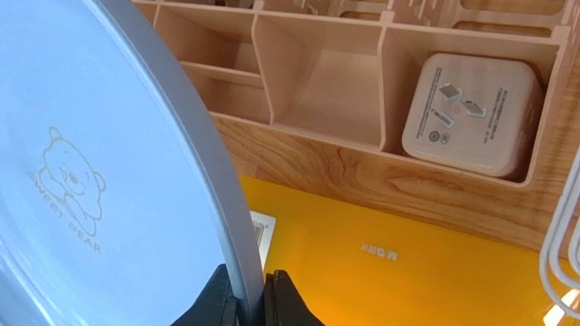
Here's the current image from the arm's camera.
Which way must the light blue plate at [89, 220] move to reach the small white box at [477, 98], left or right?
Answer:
Right
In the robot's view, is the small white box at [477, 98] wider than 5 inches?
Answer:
Nope
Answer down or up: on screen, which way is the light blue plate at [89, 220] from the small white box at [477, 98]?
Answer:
Down
